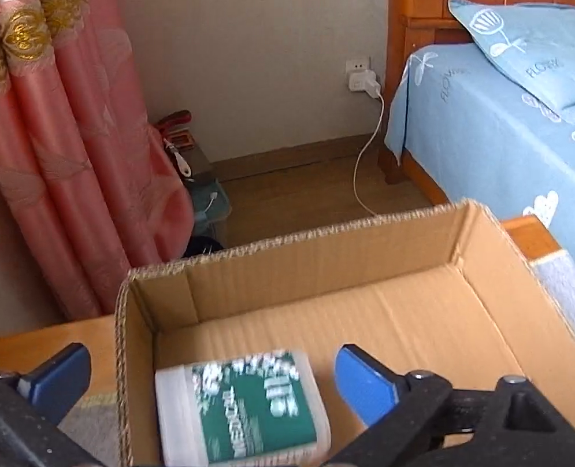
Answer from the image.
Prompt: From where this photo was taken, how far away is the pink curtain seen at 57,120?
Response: 39.4 centimeters

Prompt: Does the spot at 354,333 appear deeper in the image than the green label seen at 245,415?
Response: yep

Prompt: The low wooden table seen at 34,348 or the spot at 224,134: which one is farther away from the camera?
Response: the spot at 224,134

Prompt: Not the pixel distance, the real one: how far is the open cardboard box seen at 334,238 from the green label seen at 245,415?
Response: 12.6 centimeters

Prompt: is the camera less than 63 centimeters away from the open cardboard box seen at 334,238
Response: yep

